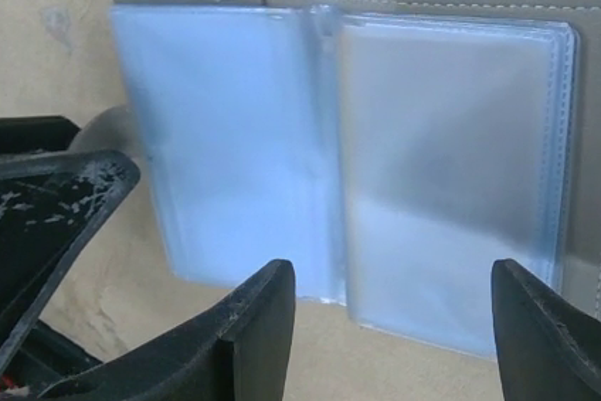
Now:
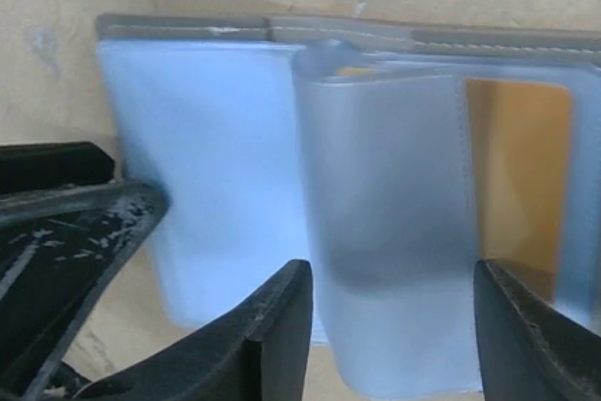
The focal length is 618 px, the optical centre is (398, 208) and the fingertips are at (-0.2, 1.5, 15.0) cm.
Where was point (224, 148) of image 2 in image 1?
[226, 107]
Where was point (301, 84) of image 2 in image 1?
[293, 48]
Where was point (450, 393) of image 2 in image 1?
[444, 348]
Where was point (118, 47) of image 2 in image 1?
[130, 11]
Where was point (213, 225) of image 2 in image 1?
[216, 186]
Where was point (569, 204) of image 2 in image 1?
[538, 156]
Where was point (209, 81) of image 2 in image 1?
[211, 46]
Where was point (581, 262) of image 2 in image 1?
[550, 213]
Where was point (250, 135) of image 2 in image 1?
[247, 98]
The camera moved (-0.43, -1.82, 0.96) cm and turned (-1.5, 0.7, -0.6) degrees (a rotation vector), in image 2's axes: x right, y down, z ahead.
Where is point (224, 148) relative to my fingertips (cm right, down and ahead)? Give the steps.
In image 1: (226, 107)
Lens distortion: small
Corrected for the turn = (226, 107) rotated by (1.5, -0.7, 0.6) degrees = (218, 88)
Shift in y = 88 - 148 = -60 px
Pixels from centre = 88 - 208 = -120 px
Depth = (focal length · move down - pixels from centre · move ahead) / shift = (618 · (-1.82) - (-120) · 0.96) / (-60) = (-1124.76 - (-115.2)) / (-60) = -1009.56 / (-60) = 16.8 cm
Right of the camera = (x - centre x) · depth / focal length = (224 - 398) · 16.8 / 618 = -4.7 cm
Down from the camera = (y - centre y) · depth / focal length = (148 - 208) · 16.8 / 618 = -1.6 cm
Offset = (right, down, depth) - fingertips = (-4.7, -1.6, 16.8) - (-0.2, 1.5, 15.0) = (-4.5, -3.1, 1.8) cm
Between the fingers? no
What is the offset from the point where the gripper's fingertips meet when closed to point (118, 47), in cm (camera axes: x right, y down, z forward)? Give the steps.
In image 1: (130, 11)
Lens distortion: small
Corrected for the turn = (130, 11) rotated by (1.5, -0.7, 0.6) degrees = (121, -11)
Shift in y = -11 - 47 = -58 px
Pixels from centre = -11 - 208 = -219 px
Depth = (focal length · move down - pixels from centre · move ahead) / shift = (618 · (-1.82) - (-219) · 0.96) / (-58) = (-1124.76 - (-210.24)) / (-58) = -914.52 / (-58) = 15.8 cm
Right of the camera = (x - centre x) · depth / focal length = (118 - 398) · 15.8 / 618 = -7.2 cm
Down from the camera = (y - centre y) · depth / focal length = (47 - 208) · 15.8 / 618 = -4.1 cm
Offset = (right, down, depth) - fingertips = (-7.2, -4.1, 15.8) - (-0.2, 1.5, 15.0) = (-7.0, -5.6, 0.8) cm
Between the fingers? no
